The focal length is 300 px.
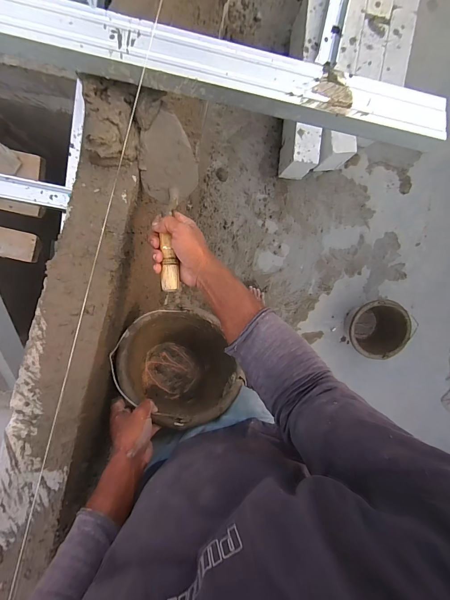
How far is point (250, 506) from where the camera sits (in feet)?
0.818

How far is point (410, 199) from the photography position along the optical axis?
1342mm

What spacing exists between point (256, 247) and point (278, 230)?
0.408 ft

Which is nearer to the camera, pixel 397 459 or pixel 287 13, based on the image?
pixel 397 459

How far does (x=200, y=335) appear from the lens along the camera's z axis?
74.8 centimetres

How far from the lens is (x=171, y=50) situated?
41.7 cm

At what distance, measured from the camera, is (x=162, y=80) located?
0.425 metres

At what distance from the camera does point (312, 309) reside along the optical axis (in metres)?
1.348

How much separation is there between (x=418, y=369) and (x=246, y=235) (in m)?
1.086

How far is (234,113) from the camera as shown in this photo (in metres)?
1.210

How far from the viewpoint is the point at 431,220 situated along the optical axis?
135.8 centimetres

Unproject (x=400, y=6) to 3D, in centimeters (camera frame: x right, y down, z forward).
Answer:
(62.7, -104.8, 107.5)

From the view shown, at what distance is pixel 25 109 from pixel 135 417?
1968 millimetres

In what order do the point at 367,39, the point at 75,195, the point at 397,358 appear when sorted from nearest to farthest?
1. the point at 75,195
2. the point at 367,39
3. the point at 397,358

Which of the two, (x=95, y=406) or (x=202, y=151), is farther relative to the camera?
(x=202, y=151)

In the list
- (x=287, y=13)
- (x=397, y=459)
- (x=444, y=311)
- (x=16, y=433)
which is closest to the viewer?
(x=397, y=459)

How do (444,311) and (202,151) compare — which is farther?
(444,311)

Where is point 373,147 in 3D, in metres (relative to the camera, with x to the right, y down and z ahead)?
(0.629, -0.648, 1.273)

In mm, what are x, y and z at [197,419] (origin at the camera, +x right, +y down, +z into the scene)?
(-54, 233, 584)

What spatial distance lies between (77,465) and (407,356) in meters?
1.562

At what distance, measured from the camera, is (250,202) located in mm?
1284

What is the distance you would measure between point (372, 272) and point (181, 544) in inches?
51.94

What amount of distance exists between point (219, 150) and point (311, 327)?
850 millimetres
